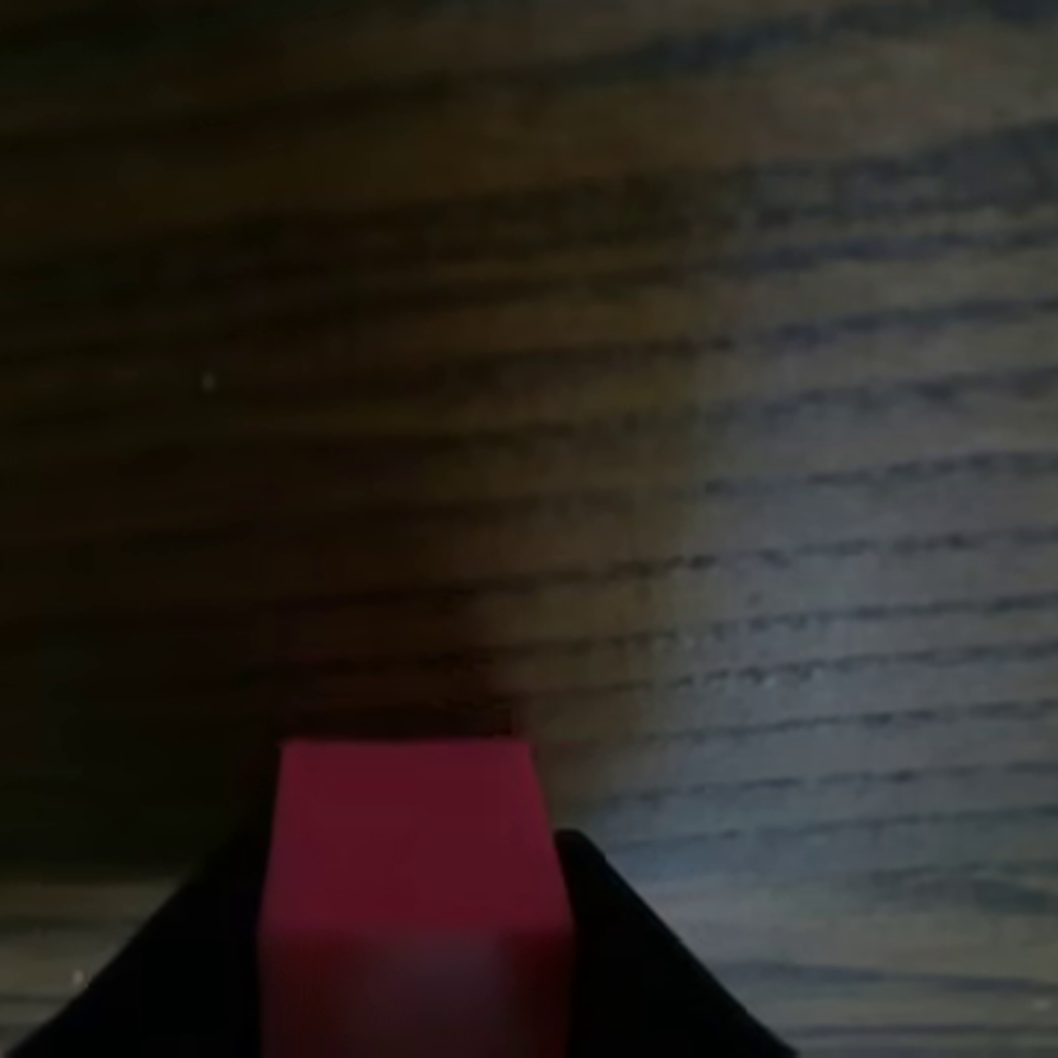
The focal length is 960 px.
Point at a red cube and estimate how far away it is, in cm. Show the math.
Pixel: (412, 912)
Opposite edges: (265, 897), (565, 897)
Span in pixels = 565 - 265 = 300 px
True span ≈ 2.5 cm
Depth = focal length * true span / span in pixels = 960 * 2.5 / 300 = 8.0 cm
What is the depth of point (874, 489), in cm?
9.5
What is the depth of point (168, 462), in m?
0.09
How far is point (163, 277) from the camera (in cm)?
8.3
